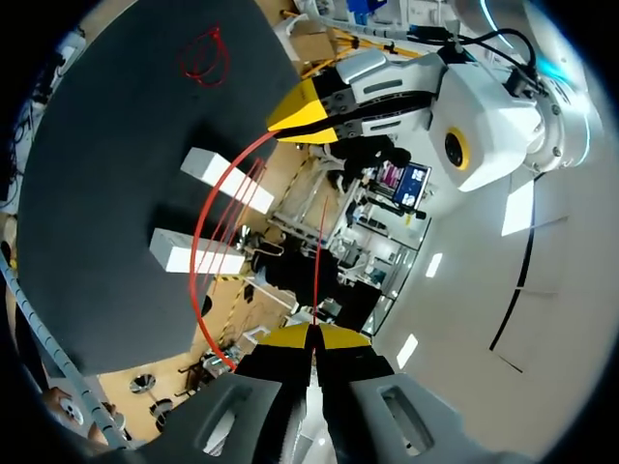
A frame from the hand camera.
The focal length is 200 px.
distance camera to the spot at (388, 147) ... 1.7 meters
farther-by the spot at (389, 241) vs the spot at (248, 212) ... 4.2 meters
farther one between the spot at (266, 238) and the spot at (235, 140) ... the spot at (266, 238)
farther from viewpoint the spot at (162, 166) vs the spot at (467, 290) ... the spot at (467, 290)
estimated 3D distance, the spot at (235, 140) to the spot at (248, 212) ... 1.5 meters
